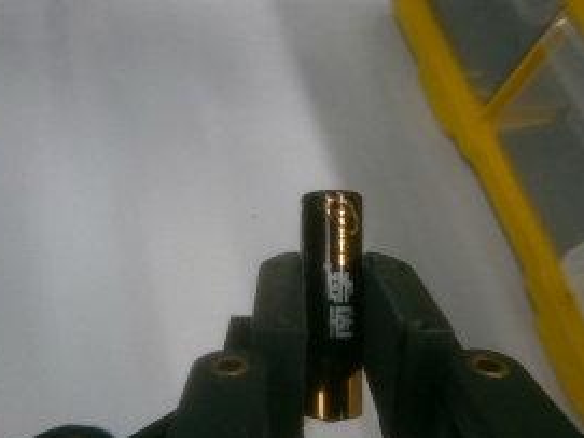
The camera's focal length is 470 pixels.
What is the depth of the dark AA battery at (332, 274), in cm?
10.1
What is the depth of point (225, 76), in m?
0.307
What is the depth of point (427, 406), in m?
0.077
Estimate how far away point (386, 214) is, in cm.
28.6
